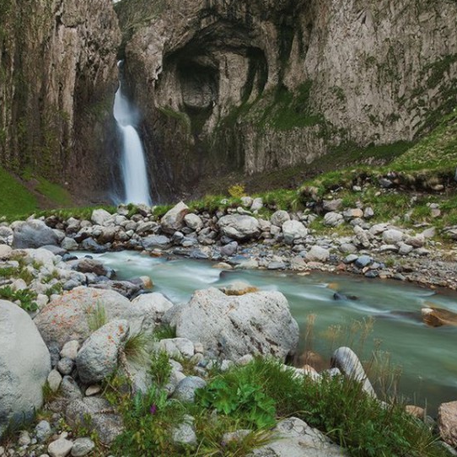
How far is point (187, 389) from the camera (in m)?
3.334
